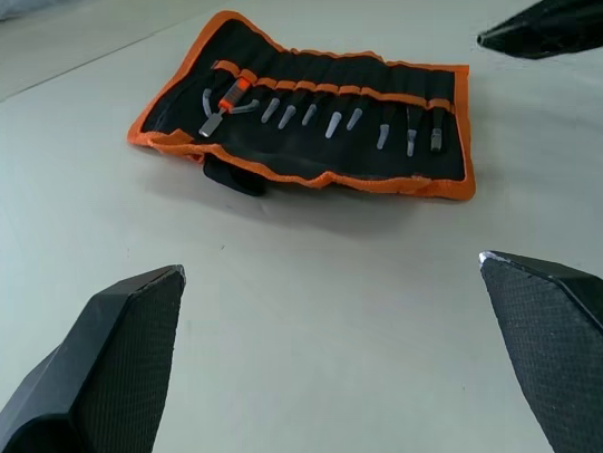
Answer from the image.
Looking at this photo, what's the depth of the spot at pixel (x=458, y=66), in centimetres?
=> Close to 33.5 cm.
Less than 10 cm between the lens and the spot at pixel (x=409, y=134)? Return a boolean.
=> False
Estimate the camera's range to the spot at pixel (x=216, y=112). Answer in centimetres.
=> Depth: 27.8 cm.
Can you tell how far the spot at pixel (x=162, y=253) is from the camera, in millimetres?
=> Roughly 191 mm.
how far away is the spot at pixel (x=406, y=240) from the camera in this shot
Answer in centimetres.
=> It's 21.1 cm away.
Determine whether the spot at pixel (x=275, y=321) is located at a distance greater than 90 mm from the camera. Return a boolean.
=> True
